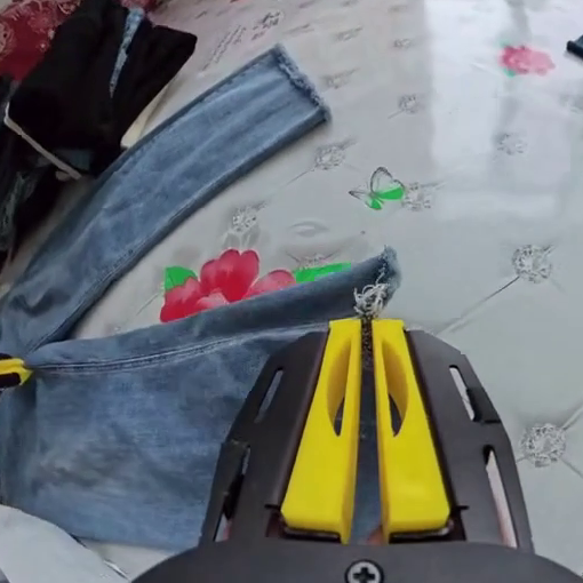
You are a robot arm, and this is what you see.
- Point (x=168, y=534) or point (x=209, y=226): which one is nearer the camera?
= point (x=168, y=534)
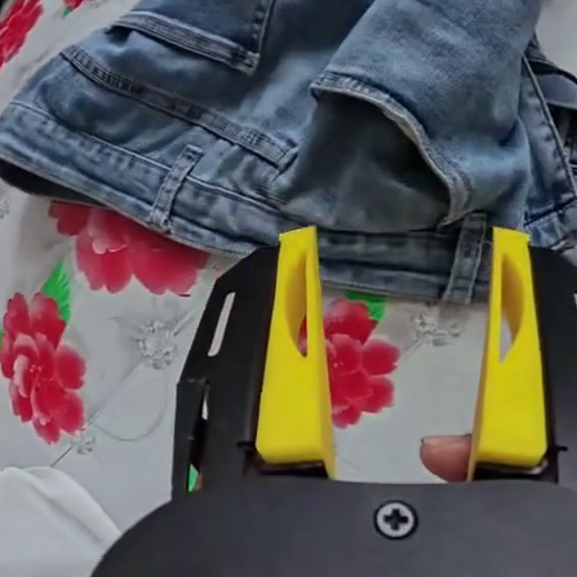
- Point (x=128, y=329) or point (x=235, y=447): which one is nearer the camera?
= point (x=235, y=447)
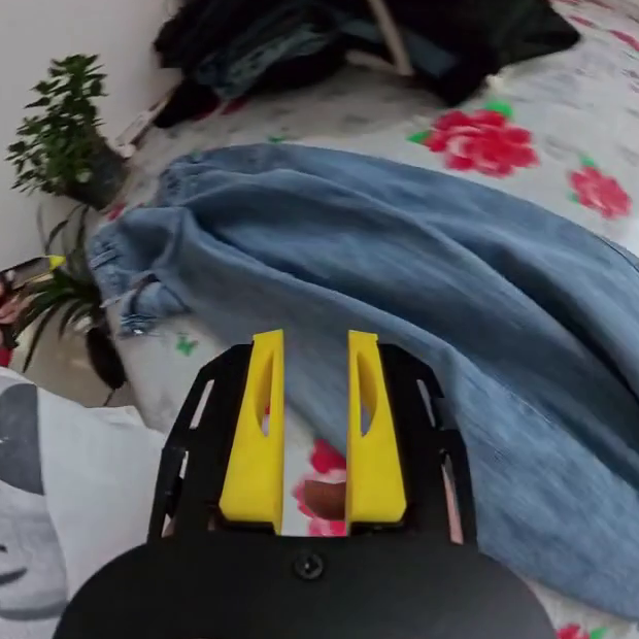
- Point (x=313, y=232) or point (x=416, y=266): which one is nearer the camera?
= point (x=416, y=266)
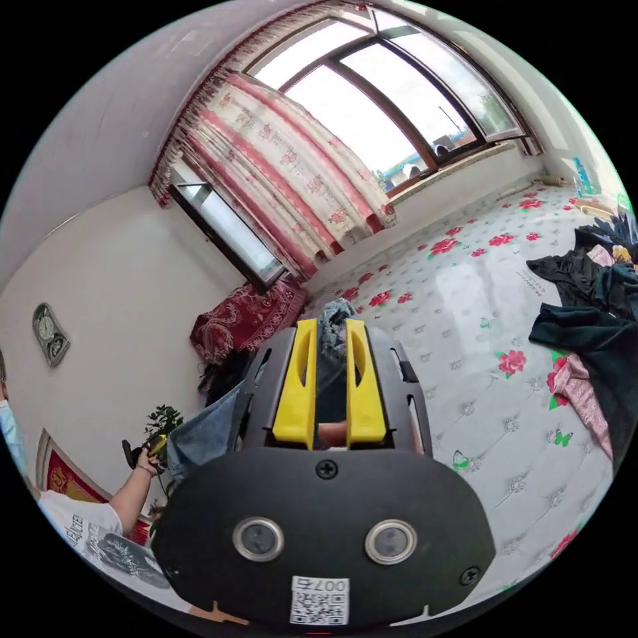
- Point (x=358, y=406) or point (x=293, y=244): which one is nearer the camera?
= point (x=358, y=406)
